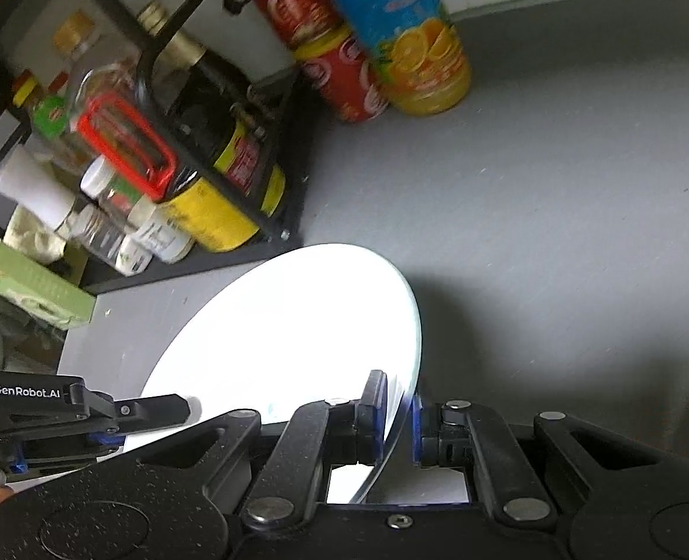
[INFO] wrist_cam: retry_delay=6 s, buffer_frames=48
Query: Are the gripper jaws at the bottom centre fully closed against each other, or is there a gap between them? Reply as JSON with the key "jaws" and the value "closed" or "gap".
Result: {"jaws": "gap"}
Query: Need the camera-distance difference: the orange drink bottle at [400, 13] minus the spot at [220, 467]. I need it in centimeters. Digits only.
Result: 18.8
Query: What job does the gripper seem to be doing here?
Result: Gripping a white plate
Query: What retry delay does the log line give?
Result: 6 s
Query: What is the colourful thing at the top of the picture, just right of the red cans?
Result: It is a bottle of orange drink with a blue label showing oranges.
